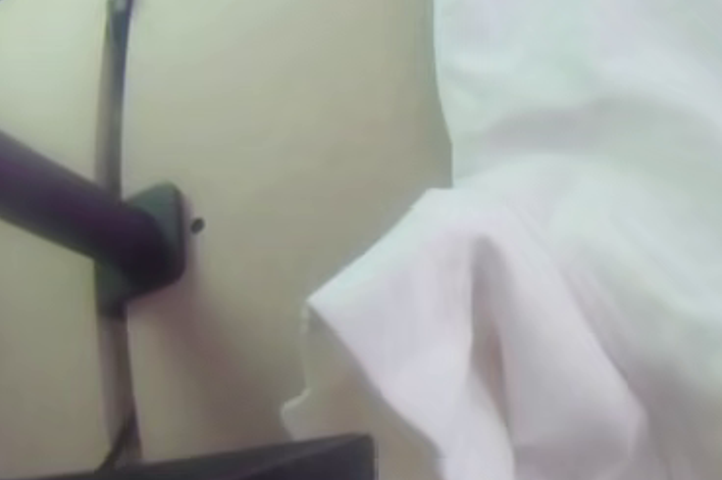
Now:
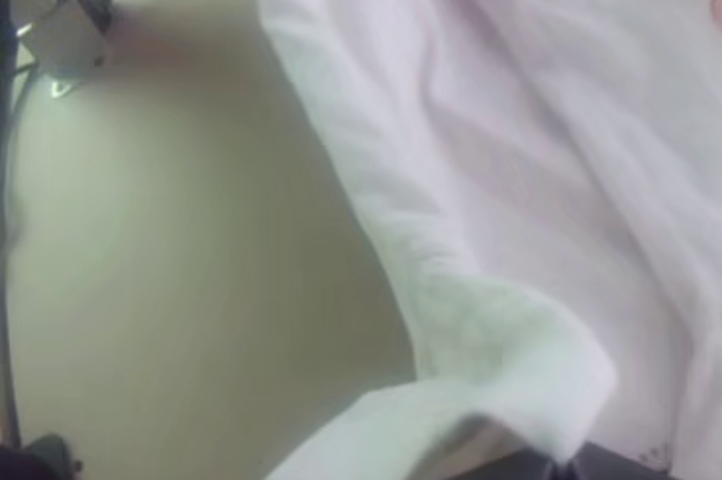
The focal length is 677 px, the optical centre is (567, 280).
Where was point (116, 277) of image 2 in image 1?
[288, 0]
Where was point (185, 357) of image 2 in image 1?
[376, 96]
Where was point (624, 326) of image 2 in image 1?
out of view
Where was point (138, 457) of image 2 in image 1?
[287, 217]
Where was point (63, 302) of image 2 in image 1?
[208, 29]
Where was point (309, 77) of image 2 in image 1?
out of view
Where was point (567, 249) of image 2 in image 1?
out of view
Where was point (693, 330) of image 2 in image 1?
out of view
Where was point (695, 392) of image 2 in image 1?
out of view
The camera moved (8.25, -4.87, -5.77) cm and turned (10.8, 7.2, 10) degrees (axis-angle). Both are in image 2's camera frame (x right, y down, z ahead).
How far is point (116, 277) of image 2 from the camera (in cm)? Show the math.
Match in image 1: (288, 0)
Lens distortion: too large to triangulate
Depth by eye ≈ 32.8 cm
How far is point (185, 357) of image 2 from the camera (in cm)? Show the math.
Match in image 1: (376, 96)
Lens distortion: too large to triangulate
Depth by eye ≈ 30.7 cm
